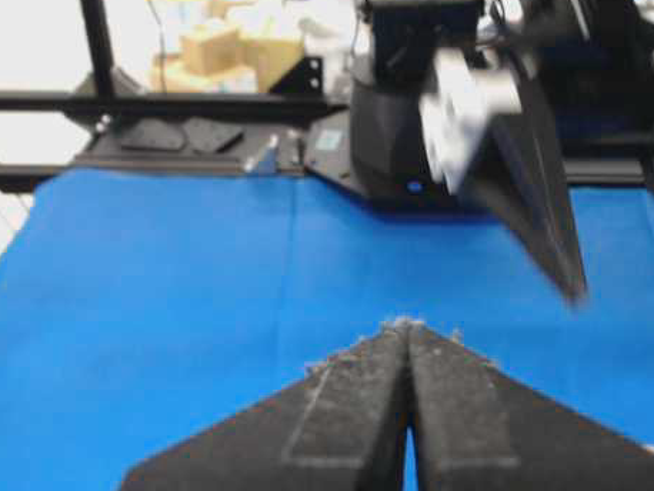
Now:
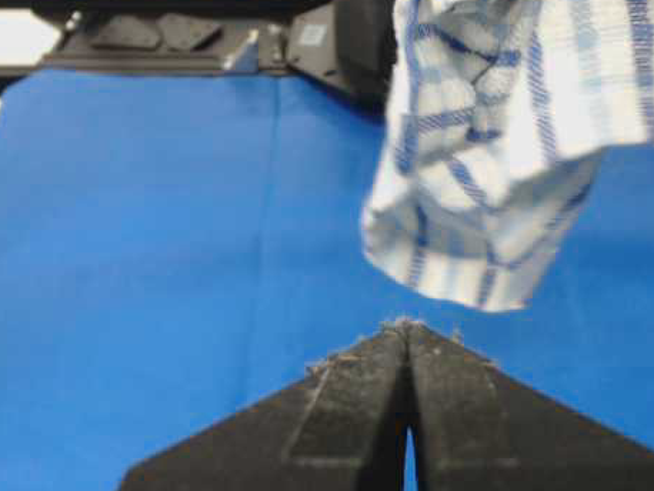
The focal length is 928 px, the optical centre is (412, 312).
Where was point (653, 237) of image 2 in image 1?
[651, 333]
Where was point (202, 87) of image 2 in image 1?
[223, 187]
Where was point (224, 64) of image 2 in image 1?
[245, 166]
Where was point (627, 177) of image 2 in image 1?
[626, 276]
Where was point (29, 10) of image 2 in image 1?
[62, 113]
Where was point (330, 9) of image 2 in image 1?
[346, 116]
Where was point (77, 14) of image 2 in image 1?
[107, 118]
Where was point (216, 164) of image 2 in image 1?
[235, 259]
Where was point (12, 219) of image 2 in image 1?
[41, 308]
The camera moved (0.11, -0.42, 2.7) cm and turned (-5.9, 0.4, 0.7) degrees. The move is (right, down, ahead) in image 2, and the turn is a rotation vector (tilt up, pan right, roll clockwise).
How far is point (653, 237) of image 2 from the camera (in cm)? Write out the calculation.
Same point in image 1: (651, 333)
Lens distortion: small
Corrected for the turn = (651, 333) rotated by (5.9, -0.4, -0.7) degrees = (644, 234)
Shift in x = 644 - 653 = -9 px, too small to triangulate
Depth by eye ≈ 60.5 cm
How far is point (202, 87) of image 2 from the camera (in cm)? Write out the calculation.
Same point in image 1: (223, 187)
Lens distortion: small
Corrected for the turn = (223, 187) rotated by (5.9, -0.4, -0.7) degrees = (210, 90)
Shift in x = 210 - 202 = 8 px, too small to triangulate
Depth by eye ≈ 74.3 cm
